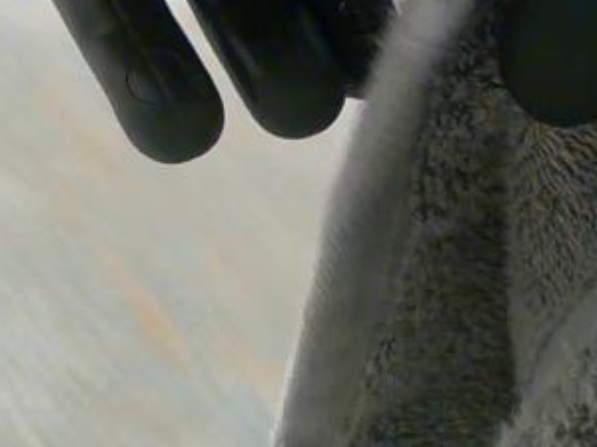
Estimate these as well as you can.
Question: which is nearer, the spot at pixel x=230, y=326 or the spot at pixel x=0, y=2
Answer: spot at pixel x=230, y=326

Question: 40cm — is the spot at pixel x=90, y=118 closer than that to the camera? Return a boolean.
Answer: False

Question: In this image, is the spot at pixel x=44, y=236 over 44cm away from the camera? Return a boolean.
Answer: True

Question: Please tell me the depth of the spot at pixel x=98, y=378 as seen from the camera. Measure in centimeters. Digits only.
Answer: 59.6

